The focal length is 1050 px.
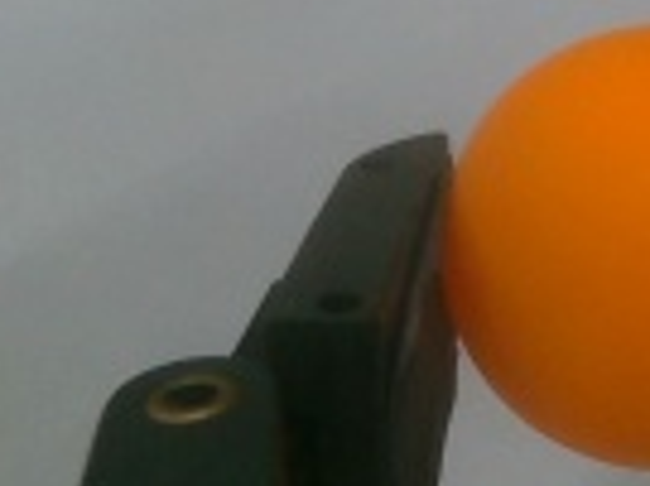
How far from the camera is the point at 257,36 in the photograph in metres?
0.238

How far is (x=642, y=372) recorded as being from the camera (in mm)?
70

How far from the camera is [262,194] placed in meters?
0.218

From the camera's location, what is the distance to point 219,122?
227 millimetres

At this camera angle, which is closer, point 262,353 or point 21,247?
point 262,353

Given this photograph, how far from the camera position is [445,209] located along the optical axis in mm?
88

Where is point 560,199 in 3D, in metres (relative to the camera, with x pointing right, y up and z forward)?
(0.016, 0.003, 0.071)

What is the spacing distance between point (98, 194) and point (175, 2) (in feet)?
0.168

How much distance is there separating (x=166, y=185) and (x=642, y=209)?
0.528 ft

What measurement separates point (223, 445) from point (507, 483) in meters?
0.131

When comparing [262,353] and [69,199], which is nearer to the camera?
[262,353]

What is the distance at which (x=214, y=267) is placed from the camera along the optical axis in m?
0.211

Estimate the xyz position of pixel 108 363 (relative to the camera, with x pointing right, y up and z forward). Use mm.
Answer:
(-37, -21, 202)

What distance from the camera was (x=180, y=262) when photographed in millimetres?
211

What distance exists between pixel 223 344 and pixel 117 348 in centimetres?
1.8

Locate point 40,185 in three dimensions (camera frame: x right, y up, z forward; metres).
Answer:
(-0.054, 0.012, 0.221)

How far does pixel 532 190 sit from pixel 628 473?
130 mm

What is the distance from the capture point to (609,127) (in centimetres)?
7.0

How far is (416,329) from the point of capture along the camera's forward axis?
8.0 cm
